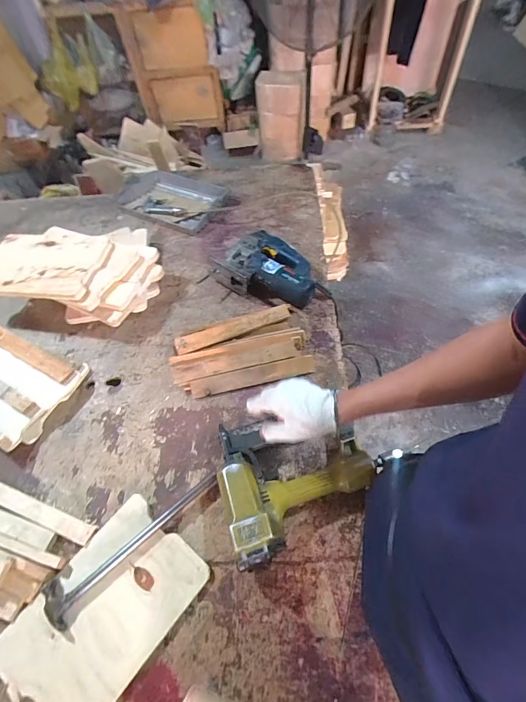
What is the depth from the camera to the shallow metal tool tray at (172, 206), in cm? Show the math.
Edge pixels: (131, 176), (221, 207)
True size across the line of sight ≈ 29.6 cm
Size in pixels = √((221 - 131)² + (207 - 176)²) = 95 px
Focal length ≈ 350 px
Distance = focal length × true size / size in pixels = 350 × 29.6 / 95 = 109.1 cm
